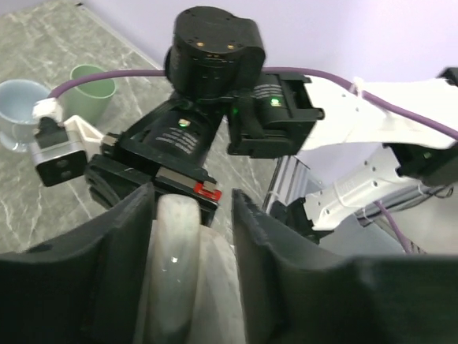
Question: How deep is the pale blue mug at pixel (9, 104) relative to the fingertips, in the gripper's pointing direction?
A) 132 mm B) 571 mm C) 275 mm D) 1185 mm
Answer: C) 275 mm

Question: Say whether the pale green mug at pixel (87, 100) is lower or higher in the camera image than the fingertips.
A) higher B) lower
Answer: A) higher

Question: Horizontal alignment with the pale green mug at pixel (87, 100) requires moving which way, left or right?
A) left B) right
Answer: A) left

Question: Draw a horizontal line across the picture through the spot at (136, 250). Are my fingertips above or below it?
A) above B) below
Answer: A) above

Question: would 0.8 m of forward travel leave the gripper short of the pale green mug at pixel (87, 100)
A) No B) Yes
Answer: A) No

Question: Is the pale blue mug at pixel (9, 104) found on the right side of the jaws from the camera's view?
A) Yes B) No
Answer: B) No

